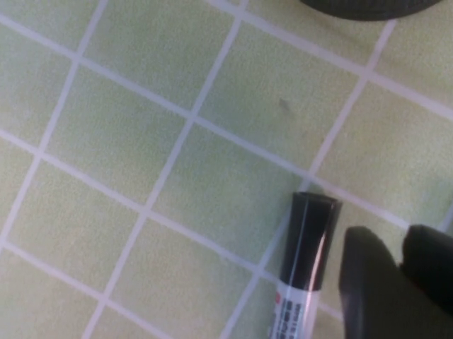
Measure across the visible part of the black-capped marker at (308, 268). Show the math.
Real span ~ 1.4 cm
Endpoints: (283, 264), (323, 271)
Apparent span = sqrt((323 - 283)**2 + (271 - 264)**2) = 41 px
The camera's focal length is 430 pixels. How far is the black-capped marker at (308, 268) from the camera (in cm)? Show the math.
Distance from the camera = focal length * real span / apparent span = 430 * 1.4 / 41 = 14.7 cm
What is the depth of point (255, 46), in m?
0.15
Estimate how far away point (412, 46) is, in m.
0.15
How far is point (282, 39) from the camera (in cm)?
15.3
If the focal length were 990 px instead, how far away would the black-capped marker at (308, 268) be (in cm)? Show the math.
Distance from the camera = focal length * real span / apparent span = 990 * 1.4 / 41 = 33.8 cm
